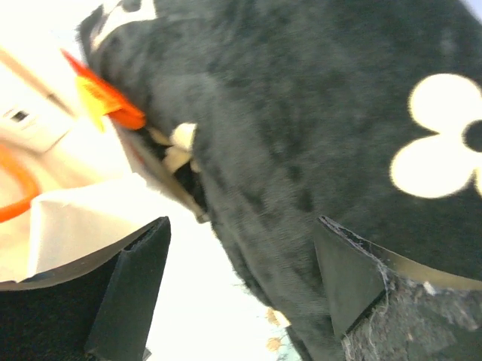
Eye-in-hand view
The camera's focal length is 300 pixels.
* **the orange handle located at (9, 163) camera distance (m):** 0.316
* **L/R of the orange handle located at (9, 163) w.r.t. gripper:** left
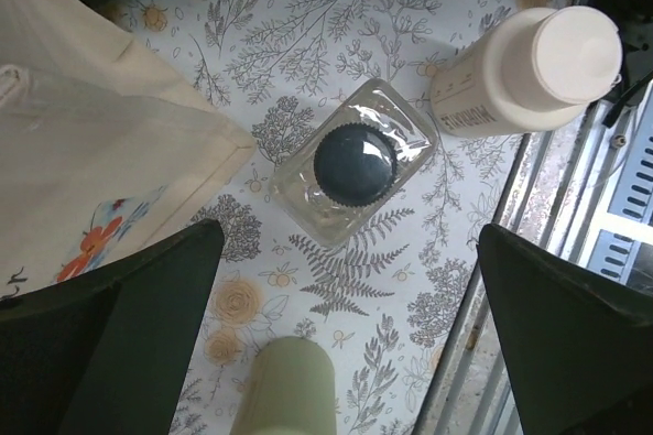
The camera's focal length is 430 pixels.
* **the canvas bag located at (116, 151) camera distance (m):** 0.191
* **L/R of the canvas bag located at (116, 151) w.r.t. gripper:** left
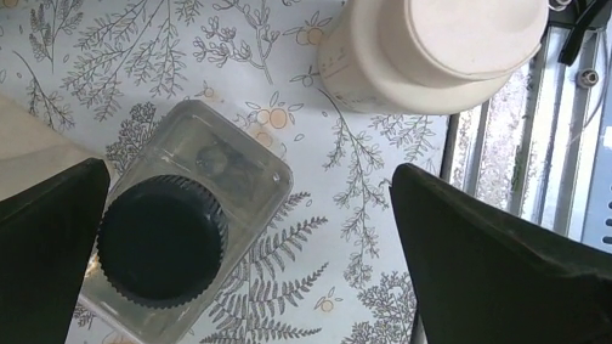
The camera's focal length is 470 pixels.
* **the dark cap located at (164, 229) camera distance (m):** 0.125
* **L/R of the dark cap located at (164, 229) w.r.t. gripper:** left
